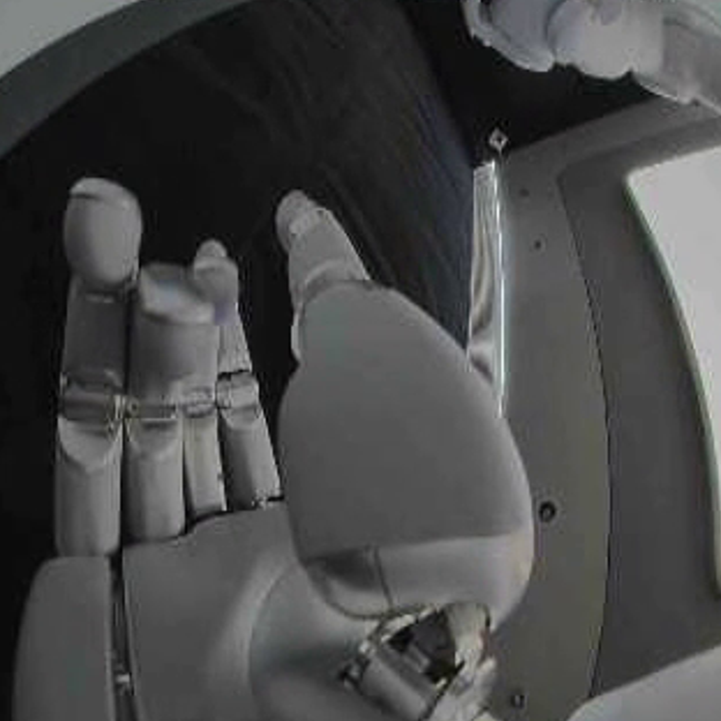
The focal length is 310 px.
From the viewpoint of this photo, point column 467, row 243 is 204.9 centimetres away.
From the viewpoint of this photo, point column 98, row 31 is 12.9 centimetres away.
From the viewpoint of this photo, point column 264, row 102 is 72.3 centimetres away.
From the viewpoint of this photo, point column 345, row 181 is 98.8 centimetres away.
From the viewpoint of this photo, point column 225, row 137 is 61.3 centimetres away.
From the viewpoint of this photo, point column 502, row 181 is 230.8 centimetres away.
